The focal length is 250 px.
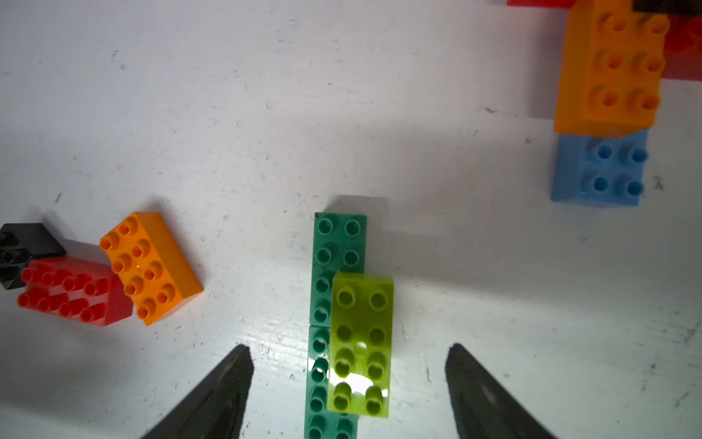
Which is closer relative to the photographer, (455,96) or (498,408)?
(498,408)

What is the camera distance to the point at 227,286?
0.570 feet

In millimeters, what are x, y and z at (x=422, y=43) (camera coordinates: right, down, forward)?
(49, -106, 161)

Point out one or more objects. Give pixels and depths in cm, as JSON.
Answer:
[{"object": "shiny lime brick", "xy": [361, 342], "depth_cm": 12.5}, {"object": "blue brick", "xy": [600, 171], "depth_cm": 13.2}, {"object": "stacked orange brick", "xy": [611, 64], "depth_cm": 11.5}]

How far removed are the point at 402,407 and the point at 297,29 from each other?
0.25 m

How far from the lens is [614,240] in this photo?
0.15 m

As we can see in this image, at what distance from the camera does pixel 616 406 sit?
0.15m

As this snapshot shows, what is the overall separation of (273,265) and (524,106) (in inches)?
7.45

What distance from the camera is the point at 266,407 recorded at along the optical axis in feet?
0.56

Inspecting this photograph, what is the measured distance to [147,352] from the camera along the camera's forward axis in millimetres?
179

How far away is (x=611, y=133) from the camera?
12.6 centimetres

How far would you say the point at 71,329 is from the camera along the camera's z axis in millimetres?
186

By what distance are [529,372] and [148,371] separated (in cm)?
25.9

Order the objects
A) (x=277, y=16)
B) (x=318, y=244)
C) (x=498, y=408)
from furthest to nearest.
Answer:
(x=277, y=16) → (x=318, y=244) → (x=498, y=408)

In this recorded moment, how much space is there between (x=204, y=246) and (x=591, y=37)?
0.25 m

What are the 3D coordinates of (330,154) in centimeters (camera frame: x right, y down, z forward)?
(-1.2, -3.9, 16.7)

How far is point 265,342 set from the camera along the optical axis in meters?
0.17

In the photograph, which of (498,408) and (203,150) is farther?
(203,150)
